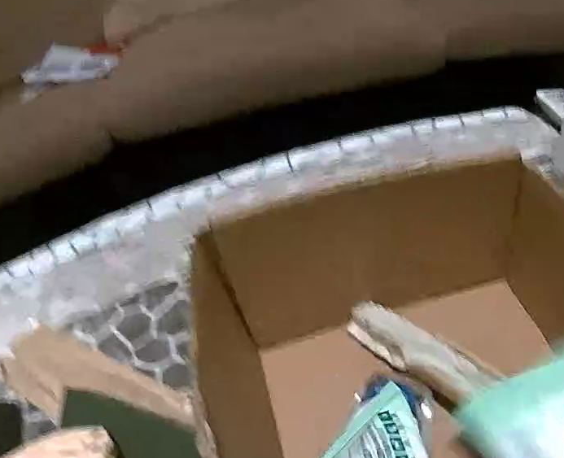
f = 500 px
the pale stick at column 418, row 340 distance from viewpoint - 0.235 m
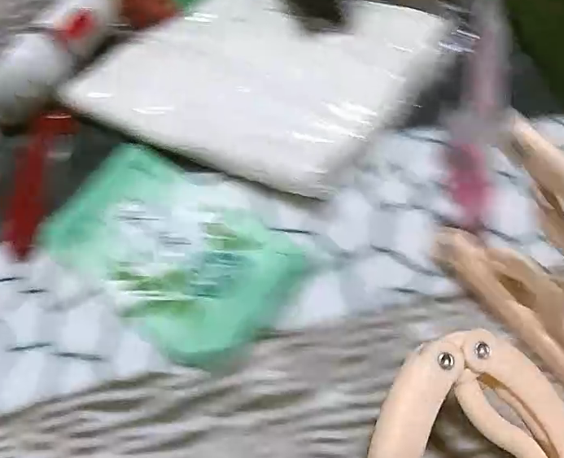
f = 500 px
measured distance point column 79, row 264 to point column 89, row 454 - 0.079 m
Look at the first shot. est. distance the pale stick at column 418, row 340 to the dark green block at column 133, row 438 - 0.145 m
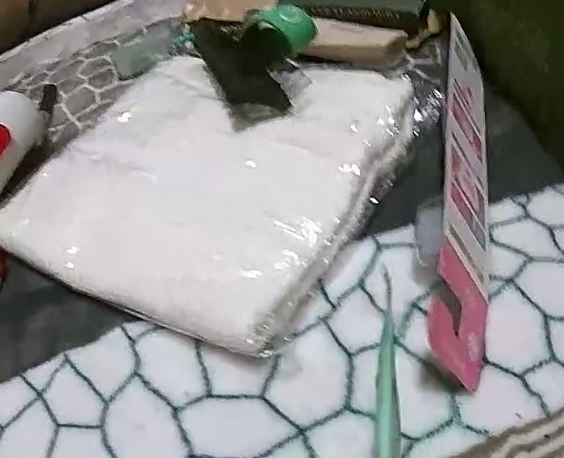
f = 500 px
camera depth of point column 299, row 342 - 0.173 m
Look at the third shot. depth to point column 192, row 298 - 0.173 m
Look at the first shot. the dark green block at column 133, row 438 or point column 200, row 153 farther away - point column 200, row 153
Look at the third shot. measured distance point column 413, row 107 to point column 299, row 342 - 0.124 m
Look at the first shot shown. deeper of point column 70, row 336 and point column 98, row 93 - point column 98, row 93
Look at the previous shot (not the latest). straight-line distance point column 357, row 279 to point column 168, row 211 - 0.085 m
